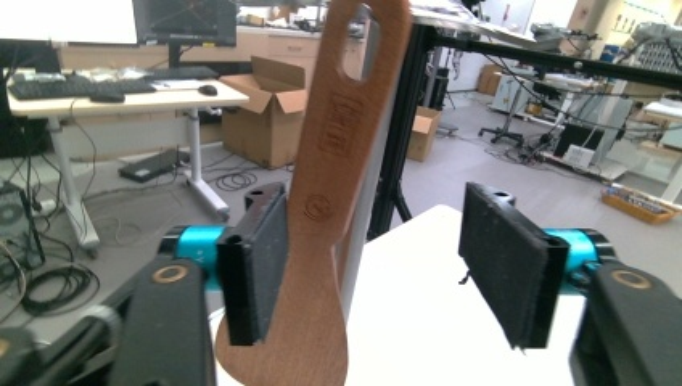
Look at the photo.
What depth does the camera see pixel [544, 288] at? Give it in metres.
It's about 0.070 m away.
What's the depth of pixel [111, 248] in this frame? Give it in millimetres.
About 1477 mm from the camera.
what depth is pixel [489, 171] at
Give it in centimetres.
Pixel [489, 171] sits about 294.3 cm away.
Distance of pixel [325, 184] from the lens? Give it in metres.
Maybe 0.117 m.
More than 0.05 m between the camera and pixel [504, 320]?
yes
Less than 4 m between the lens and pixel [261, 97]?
yes
